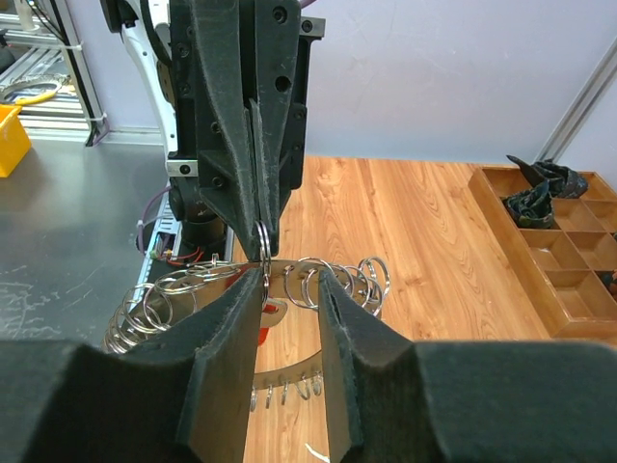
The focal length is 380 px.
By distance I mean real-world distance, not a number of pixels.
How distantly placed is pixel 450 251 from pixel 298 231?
0.863 ft

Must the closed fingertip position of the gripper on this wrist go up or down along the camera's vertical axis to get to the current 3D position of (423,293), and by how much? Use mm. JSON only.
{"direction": "down", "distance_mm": 80}

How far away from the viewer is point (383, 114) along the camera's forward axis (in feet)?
2.635

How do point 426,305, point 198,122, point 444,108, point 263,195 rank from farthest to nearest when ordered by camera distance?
point 444,108 > point 426,305 > point 198,122 > point 263,195

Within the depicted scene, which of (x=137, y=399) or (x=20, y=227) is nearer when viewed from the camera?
(x=137, y=399)

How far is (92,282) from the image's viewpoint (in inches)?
20.75

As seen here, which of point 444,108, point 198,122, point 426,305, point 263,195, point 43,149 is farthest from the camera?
point 444,108

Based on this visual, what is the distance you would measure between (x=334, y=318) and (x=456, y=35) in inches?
30.04

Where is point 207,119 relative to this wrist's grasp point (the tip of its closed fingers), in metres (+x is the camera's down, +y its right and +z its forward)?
(-0.075, -0.043, 0.040)

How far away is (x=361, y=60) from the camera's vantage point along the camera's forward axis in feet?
2.360

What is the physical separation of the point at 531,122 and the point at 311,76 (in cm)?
51.2

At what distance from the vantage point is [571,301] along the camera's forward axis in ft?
1.917

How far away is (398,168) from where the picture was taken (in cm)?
79.5

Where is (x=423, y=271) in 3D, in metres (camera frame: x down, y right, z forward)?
(0.069, 0.190, 0.605)

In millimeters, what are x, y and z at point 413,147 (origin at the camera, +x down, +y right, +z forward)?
(-189, 249, 866)

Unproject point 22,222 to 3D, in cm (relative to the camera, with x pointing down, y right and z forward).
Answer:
(-1.1, -44.8, 58.8)

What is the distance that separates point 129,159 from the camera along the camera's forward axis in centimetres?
72.6

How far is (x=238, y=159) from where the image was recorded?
15.9cm

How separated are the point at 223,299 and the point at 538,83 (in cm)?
89.7

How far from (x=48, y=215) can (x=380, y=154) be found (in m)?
0.670

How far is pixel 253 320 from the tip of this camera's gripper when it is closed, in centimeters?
3.5

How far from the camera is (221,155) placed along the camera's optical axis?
0.193m

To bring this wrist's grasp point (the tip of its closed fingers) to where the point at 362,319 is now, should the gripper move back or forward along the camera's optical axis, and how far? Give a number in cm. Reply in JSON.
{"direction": "back", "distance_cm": 5.6}

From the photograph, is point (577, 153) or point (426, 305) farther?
point (577, 153)

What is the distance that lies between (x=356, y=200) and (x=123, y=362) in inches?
26.81

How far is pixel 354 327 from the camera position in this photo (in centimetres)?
8.8

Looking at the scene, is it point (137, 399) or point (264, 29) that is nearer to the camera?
point (137, 399)
